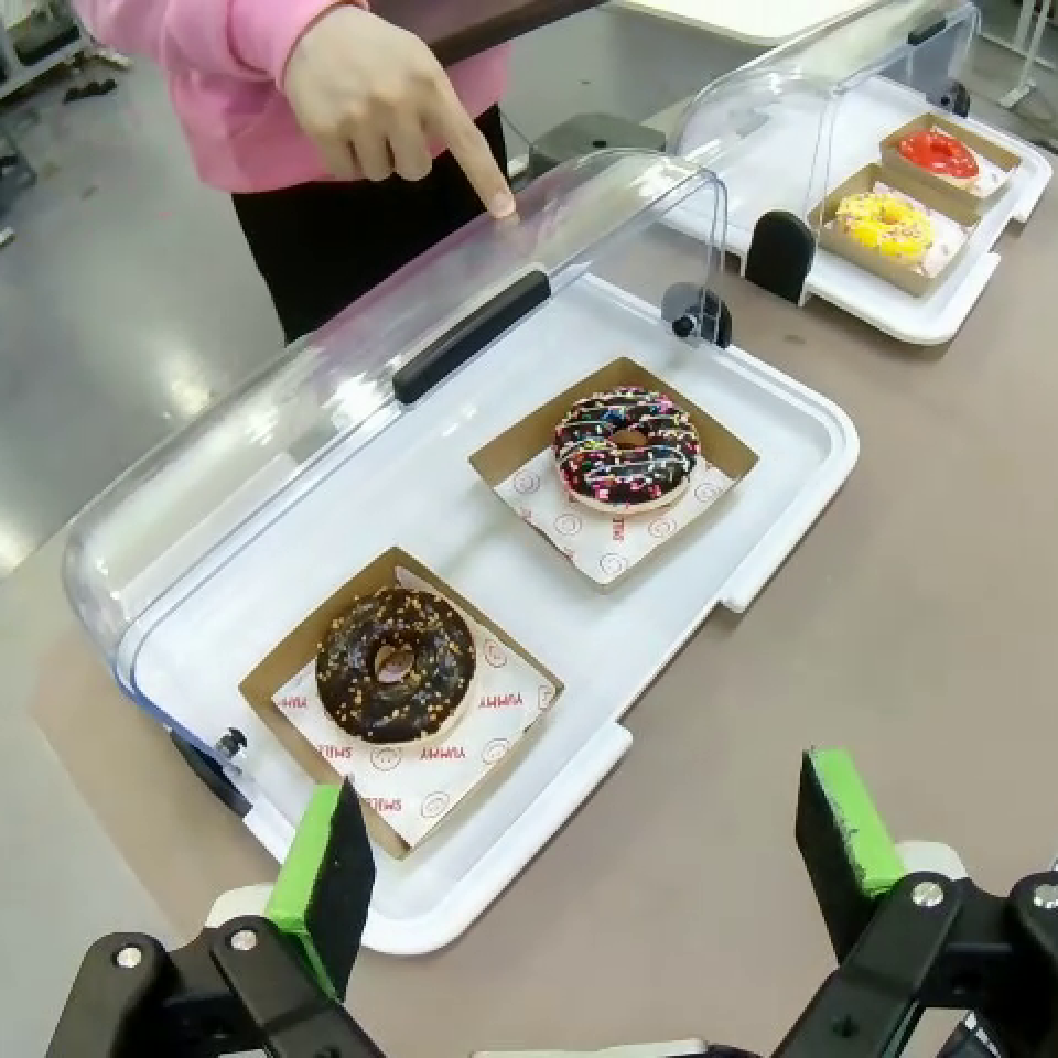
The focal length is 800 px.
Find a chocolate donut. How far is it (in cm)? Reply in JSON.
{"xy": [395, 662], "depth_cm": 44.6}
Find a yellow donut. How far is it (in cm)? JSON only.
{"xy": [891, 225], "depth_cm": 64.9}
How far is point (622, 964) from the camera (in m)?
0.38
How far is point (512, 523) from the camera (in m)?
0.52
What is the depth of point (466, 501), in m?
0.53
